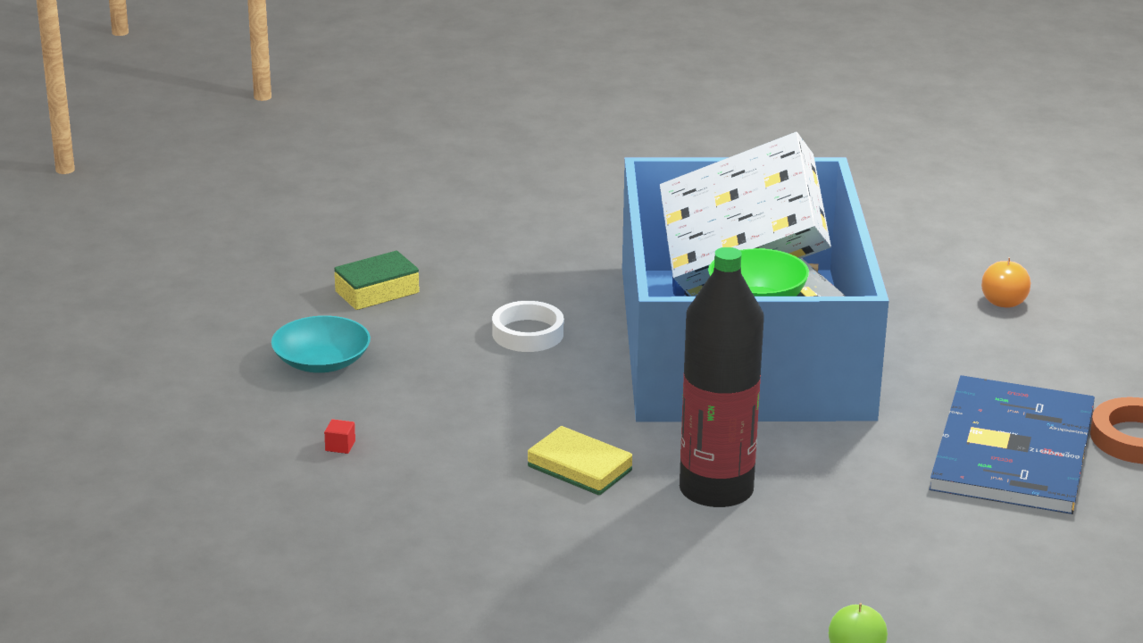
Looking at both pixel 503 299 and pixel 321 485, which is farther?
pixel 503 299

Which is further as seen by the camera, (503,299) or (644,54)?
(644,54)

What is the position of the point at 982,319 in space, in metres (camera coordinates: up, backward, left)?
(0.003, -3.028, -0.550)

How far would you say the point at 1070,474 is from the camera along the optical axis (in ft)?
8.76

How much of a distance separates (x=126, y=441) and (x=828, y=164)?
100.5cm

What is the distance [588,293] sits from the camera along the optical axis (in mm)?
3079

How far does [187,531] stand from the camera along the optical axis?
2.58 meters

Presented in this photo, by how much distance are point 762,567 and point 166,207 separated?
1.19m

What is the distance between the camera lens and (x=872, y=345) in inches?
108.19

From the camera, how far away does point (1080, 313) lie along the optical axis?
9.992ft

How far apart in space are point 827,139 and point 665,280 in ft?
1.77

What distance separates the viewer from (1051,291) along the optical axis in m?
3.10

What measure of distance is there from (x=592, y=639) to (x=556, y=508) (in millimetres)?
250

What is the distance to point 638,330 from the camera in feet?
8.96

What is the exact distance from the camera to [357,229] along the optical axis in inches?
127.39

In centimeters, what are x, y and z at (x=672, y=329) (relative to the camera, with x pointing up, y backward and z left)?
(-1.0, -273.1, -12.2)

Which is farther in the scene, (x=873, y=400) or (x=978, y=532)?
(x=873, y=400)
